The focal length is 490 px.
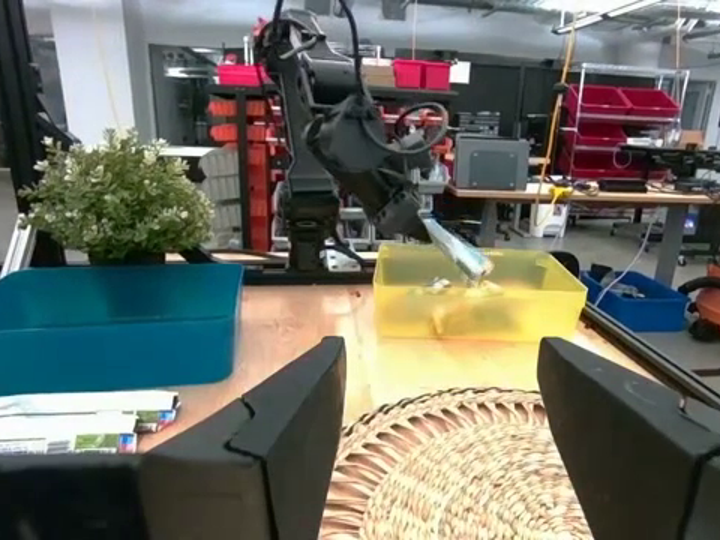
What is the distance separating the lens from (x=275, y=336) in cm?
57.6

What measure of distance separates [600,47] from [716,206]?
2904mm

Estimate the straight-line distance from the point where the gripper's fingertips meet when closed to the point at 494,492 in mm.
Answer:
263

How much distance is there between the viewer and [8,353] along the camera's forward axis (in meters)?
0.429

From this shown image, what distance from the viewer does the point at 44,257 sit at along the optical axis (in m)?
0.666

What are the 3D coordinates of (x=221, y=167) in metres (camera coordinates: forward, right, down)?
(2.731, -0.758, -0.566)

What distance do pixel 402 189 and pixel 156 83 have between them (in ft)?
15.796

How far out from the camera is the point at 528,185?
2.494 meters

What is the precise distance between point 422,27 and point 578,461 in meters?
5.096

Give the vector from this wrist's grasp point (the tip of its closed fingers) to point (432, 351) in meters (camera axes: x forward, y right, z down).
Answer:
(0.430, 0.063, 0.073)

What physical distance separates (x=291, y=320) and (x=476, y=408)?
0.916 feet

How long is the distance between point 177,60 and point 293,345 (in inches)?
189.47

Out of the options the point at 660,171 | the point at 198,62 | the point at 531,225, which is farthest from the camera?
the point at 198,62

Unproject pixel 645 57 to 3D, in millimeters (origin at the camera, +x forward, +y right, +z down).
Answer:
(4653, 2891, -2148)

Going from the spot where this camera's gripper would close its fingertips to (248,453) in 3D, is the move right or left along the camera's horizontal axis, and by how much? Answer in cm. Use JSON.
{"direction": "left", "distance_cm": 3.2}

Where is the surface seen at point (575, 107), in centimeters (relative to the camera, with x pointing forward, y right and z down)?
(396.2, 182.7, -138.0)

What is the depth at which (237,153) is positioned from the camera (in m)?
2.598

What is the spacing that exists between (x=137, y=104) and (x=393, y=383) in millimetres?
4997

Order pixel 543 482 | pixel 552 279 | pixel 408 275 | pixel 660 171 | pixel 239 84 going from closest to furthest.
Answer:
pixel 543 482, pixel 552 279, pixel 408 275, pixel 239 84, pixel 660 171

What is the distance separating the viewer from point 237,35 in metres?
4.531

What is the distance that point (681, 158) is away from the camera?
3229 mm

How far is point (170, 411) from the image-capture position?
408mm

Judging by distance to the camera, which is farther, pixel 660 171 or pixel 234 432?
pixel 660 171

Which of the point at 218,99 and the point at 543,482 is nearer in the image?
the point at 543,482

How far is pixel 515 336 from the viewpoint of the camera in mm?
561

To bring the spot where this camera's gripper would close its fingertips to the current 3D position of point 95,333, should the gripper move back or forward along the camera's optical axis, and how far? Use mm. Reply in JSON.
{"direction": "forward", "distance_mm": 328}

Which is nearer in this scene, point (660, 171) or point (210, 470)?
point (210, 470)
